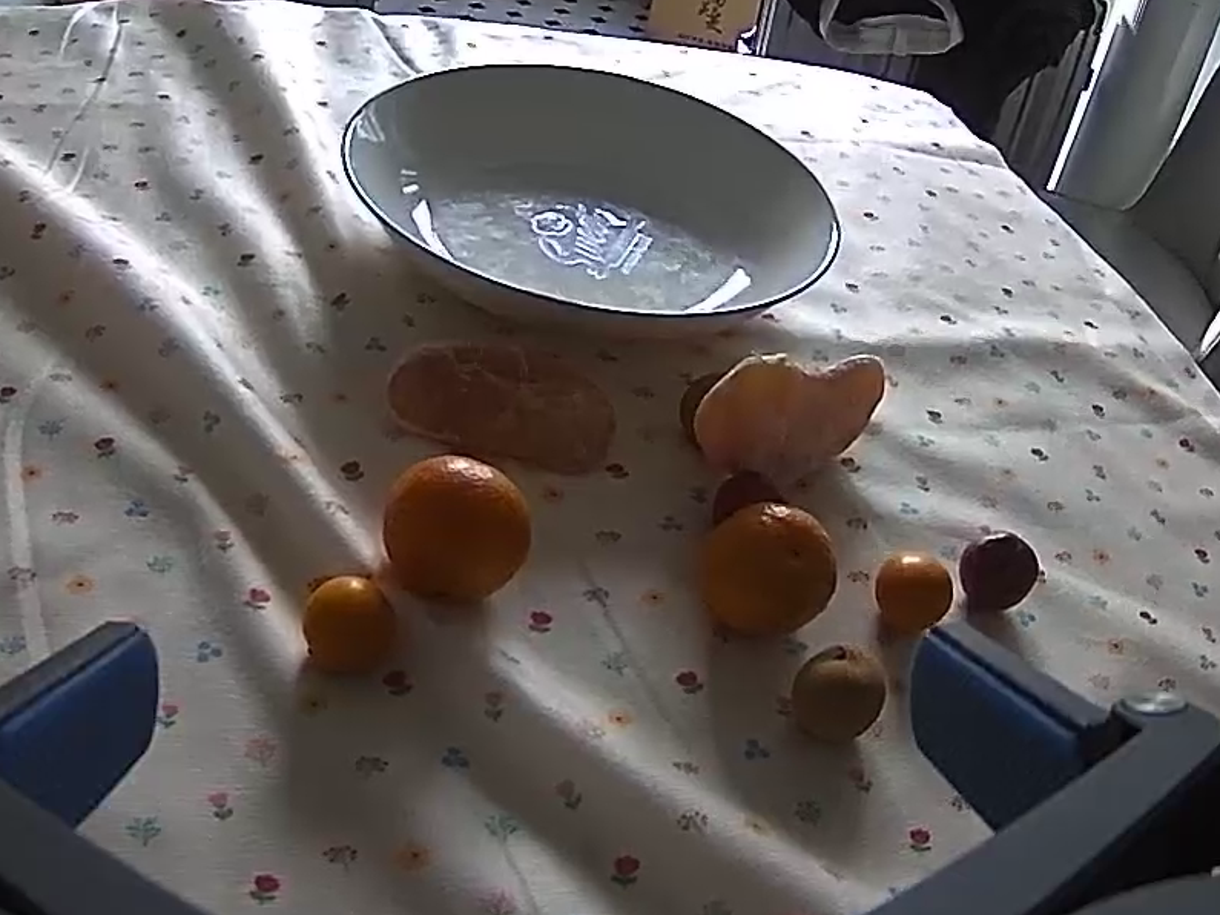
If the photo is rotated 180 degrees, on which side of the brownish little fruit at column 838, row 696 does the whole tangerine at column 455, row 524 appear, right or left?
=> right
If this shot were printed on clear film and looked at from the back, would the whole tangerine at column 455, row 524 appear on the right or left of the brownish little fruit at column 838, row 696?
=> right
